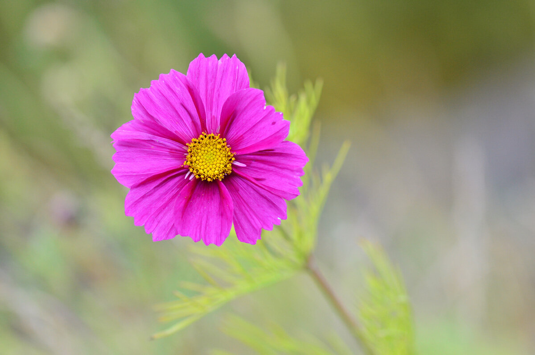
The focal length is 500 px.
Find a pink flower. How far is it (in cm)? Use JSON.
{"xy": [206, 155], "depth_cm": 17.7}
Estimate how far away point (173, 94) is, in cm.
17.5
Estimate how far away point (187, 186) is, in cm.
18.1
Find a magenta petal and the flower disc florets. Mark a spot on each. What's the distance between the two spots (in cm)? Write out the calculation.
Magenta petal: at (216, 83), depth ~ 17.5 cm
Flower disc florets: at (209, 157), depth ~ 17.8 cm
Offset in the image plane ~ 2.6 cm
Depth offset = 17.8 - 17.5 = 0.3 cm
Total distance = sqrt(offset in the image plane**2 + depth offset**2) = sqrt(2.6**2 + 0.3**2) = 2.6 cm
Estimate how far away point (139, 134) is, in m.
0.173
